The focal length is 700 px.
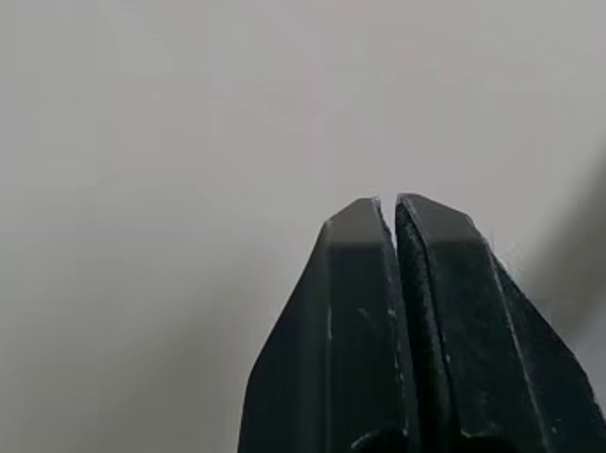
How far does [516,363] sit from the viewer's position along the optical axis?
64 millimetres

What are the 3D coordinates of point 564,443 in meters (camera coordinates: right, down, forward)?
(0.022, 0.018, 0.059)

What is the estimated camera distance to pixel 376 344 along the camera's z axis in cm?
6.6

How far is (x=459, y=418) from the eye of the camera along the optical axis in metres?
0.060

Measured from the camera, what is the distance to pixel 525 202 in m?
0.173

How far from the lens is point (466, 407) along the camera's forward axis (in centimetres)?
6.0

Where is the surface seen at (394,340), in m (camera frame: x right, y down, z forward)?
(0.009, 0.011, 0.066)

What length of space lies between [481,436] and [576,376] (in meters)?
0.013

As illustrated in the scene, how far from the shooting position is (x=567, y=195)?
169 mm

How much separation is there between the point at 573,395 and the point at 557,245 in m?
0.109

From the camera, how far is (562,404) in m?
0.062

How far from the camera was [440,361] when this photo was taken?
0.064 meters

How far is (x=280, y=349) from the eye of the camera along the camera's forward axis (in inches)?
2.76

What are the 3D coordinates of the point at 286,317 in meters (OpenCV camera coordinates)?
(-0.002, 0.009, 0.075)
